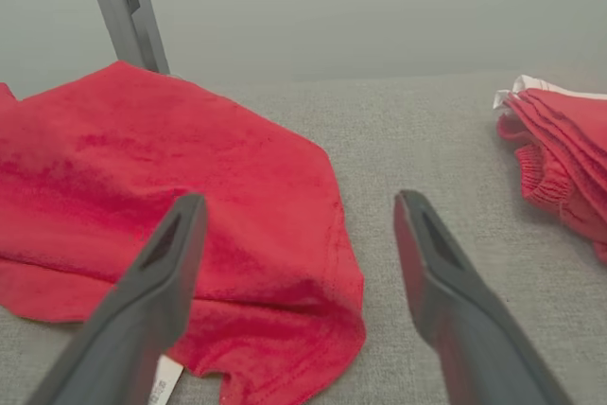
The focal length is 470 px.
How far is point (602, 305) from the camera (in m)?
0.213
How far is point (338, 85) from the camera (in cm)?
41.6
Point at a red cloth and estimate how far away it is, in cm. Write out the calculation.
Position in the image: (7, 200)
Endpoints: (10, 311), (124, 63)
Apparent span = √((124 − 10)² + (311 − 63)²) = 273 px
Physical span ≈ 15.0 cm
Depth = focal length × physical span / apparent span = 470 × 15.0 / 273 = 25.8 cm
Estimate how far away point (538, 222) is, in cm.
25.4
